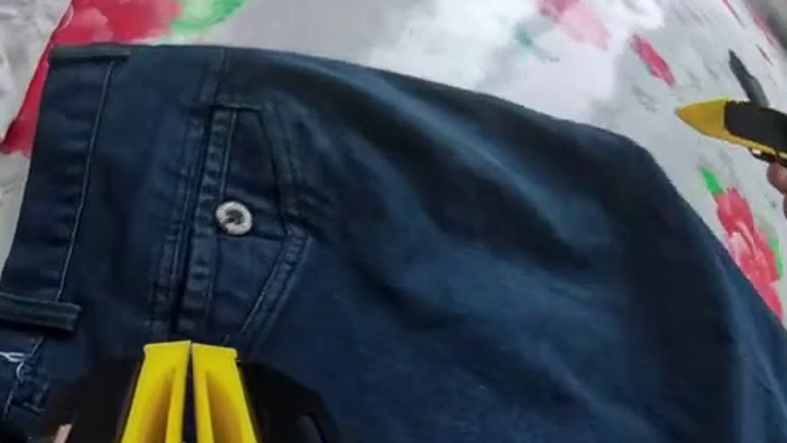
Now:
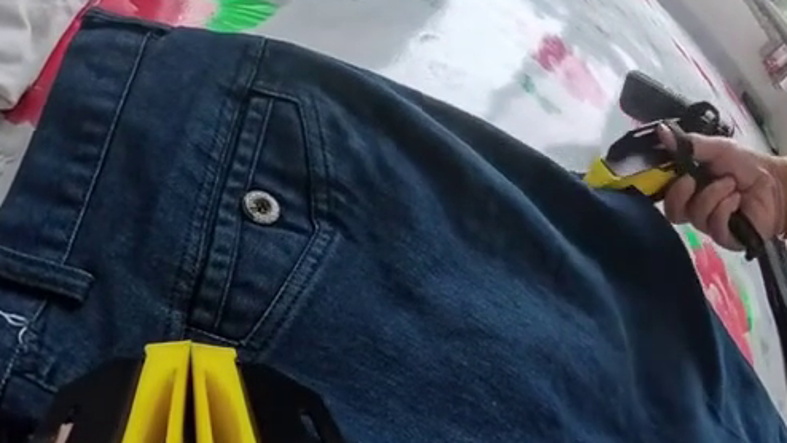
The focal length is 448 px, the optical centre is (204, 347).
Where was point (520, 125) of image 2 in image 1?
[517, 82]
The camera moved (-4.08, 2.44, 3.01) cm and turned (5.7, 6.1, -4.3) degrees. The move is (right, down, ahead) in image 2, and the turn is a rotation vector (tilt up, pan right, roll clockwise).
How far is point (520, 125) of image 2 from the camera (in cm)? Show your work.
Same point in image 1: (517, 82)
Lens distortion: too large to triangulate
Estimated depth ≈ 34.2 cm
